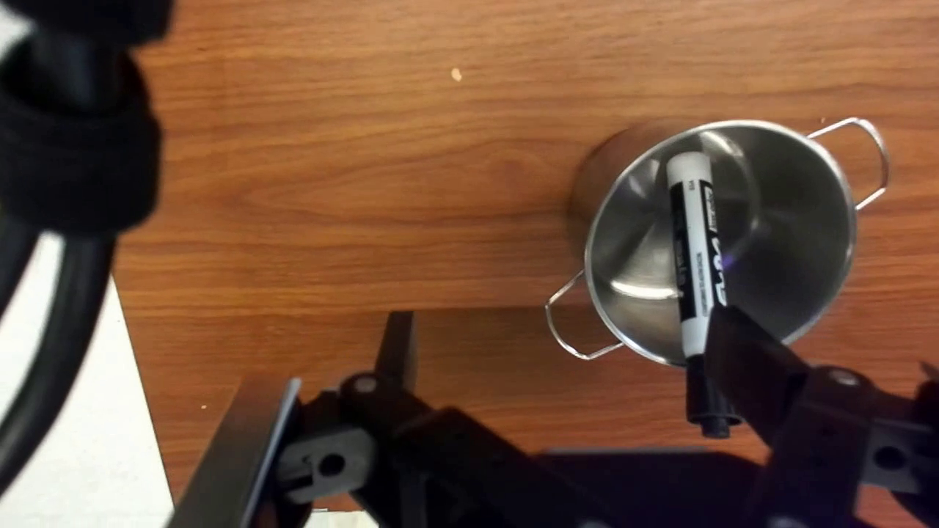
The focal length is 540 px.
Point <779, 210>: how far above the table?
2.8 centimetres.
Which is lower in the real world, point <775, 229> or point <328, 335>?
Point <328, 335>.
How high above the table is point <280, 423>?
17.5 centimetres.
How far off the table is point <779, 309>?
5.4 centimetres.
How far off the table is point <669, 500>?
19.0 centimetres.
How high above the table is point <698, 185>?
3.1 centimetres.
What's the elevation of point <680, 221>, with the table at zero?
3.9 centimetres.
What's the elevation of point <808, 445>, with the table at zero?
18.4 centimetres.
